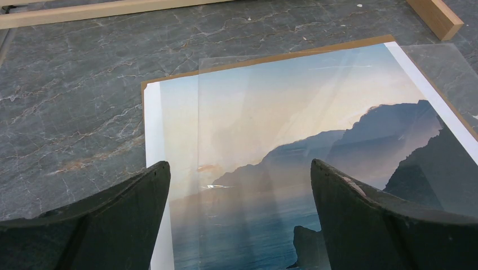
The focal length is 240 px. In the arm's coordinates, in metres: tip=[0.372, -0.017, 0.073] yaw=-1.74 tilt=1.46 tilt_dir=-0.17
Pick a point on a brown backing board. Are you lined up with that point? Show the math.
Brown backing board: at (270, 59)
Going straight down, the gripper lands at: (242, 198)
Gap right in the image ≈ 0.034 m
Gap up in the image ≈ 0.162 m
Image right, in the arm's axes = (cos(yaw), sin(yaw)) = (cos(-1.74), sin(-1.74)) = (-0.168, -0.986)
Image up, in the arm's axes = (-sin(yaw), cos(yaw)) = (0.986, -0.168)
Move = gap right × image right + gap up × image up = 0.034 × (-0.168, -0.986) + 0.162 × (0.986, -0.168) = (0.154, -0.061) m
Goal = tip + move = (0.372, -0.017) + (0.154, -0.061) = (0.526, -0.078) m
Distance to move = √(0.154² + (-0.061)²) = 0.166 m
Lined up (within 0.02 m)? 0.166 ≥ 0.02, so no
